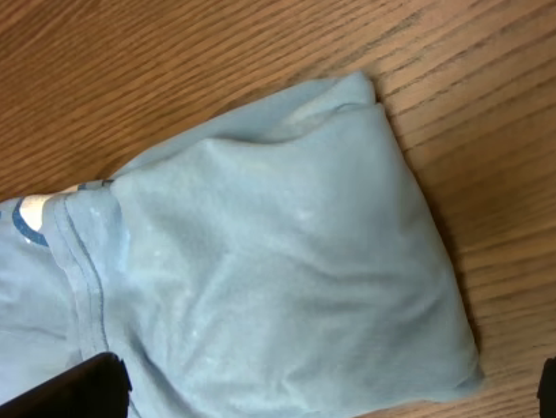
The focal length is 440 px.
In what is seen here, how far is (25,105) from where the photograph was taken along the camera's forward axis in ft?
0.970

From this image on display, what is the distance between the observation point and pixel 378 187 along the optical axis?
0.753 ft

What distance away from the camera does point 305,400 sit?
0.886ft

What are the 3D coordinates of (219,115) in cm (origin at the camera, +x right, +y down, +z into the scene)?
(-3.2, -5.2, 25.2)

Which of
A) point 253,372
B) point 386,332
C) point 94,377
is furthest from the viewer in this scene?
point 253,372

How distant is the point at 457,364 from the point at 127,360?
0.696ft

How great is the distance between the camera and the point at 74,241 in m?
0.300

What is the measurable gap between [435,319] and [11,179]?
0.283 metres

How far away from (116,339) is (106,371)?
234 mm

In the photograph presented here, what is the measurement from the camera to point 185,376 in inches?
11.72

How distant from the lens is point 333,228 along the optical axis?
0.798 ft

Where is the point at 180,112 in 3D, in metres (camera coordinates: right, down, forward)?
(-0.055, -0.055, 0.260)

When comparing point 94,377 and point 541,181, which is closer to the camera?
point 94,377

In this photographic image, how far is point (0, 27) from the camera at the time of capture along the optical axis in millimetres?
289

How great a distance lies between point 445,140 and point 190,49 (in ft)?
0.479

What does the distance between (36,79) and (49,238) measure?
9.9 centimetres

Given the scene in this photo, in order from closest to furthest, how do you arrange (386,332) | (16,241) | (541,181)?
(541,181) → (386,332) → (16,241)

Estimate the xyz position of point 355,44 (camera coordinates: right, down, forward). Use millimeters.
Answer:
(39, -83, 220)

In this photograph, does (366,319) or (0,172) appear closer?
(366,319)

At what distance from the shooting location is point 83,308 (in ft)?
1.023

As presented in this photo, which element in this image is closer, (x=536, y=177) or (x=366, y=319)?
(x=536, y=177)

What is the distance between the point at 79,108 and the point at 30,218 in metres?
0.078

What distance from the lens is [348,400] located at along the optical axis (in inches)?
10.27
